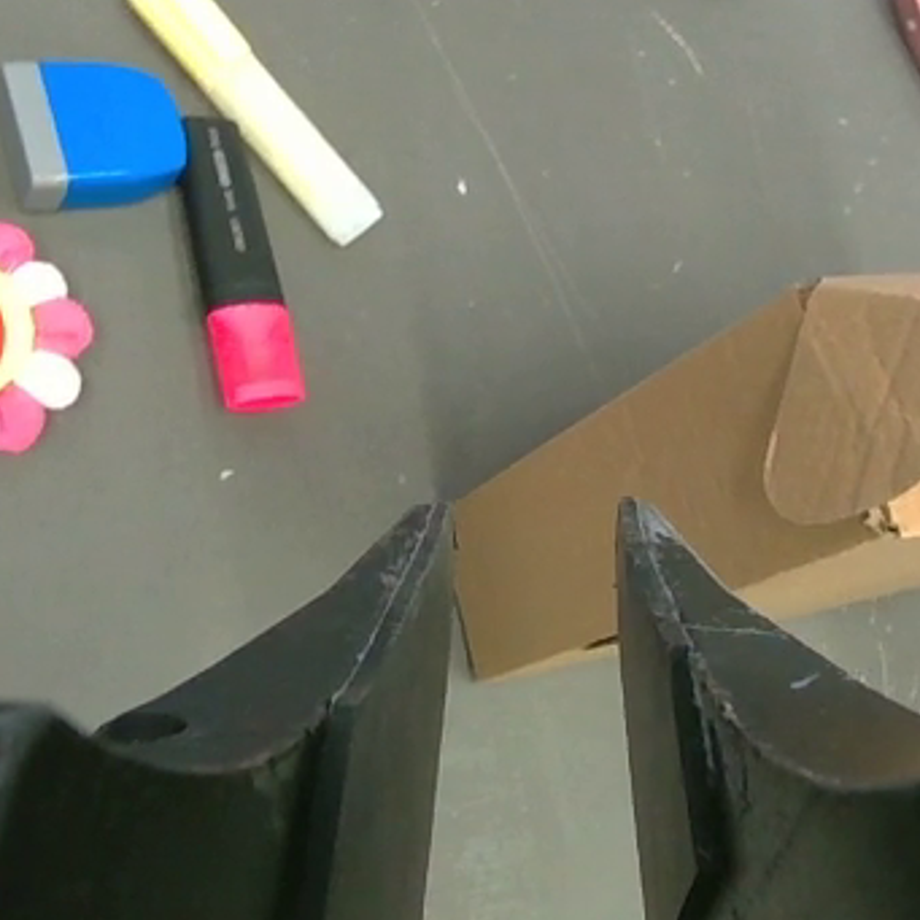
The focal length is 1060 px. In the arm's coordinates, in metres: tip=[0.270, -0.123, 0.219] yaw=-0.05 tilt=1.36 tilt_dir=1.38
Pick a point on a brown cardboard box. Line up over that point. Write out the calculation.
Brown cardboard box: at (891, 433)
Where the gripper would land: (160, 712)
Gap right in the picture ≈ 0.097 m
Gap up in the picture ≈ 0.042 m
Picture right, in the arm's axes = (cos(yaw), sin(yaw)) = (cos(-0.05), sin(-0.05)) = (0.999, -0.050)
Picture up, in the arm's axes = (-sin(yaw), cos(yaw)) = (0.050, 0.999)
Move = gap right × picture right + gap up × picture up = 0.097 × (0.999, -0.050) + 0.042 × (0.050, 0.999) = (0.099, 0.037) m
New position = tip + move = (0.270, -0.123) + (0.099, 0.037) = (0.369, -0.086) m
Length of the move = √(0.099² + 0.037²) = 0.106 m
Lined up before the move (within 0.02 m)? 0.106 ≥ 0.02, so no
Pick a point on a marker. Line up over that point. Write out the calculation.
Marker: at (249, 325)
Where the gripper would land: (160, 712)
Gap right in the picture ≈ 0.005 m
Gap up in the picture ≈ 0.119 m
Picture right, in the arm's axes = (cos(yaw), sin(yaw)) = (cos(-0.05), sin(-0.05)) = (0.999, -0.050)
Picture up, in the arm's axes = (-sin(yaw), cos(yaw)) = (0.050, 0.999)
Move = gap right × picture right + gap up × picture up = 0.005 × (0.999, -0.050) + 0.119 × (0.050, 0.999) = (0.011, 0.119) m
New position = tip + move = (0.270, -0.123) + (0.011, 0.119) = (0.281, -0.004) m
Length of the move = √(0.011² + 0.119²) = 0.120 m
Lined up before the move (within 0.02 m)? 0.120 ≥ 0.02, so no
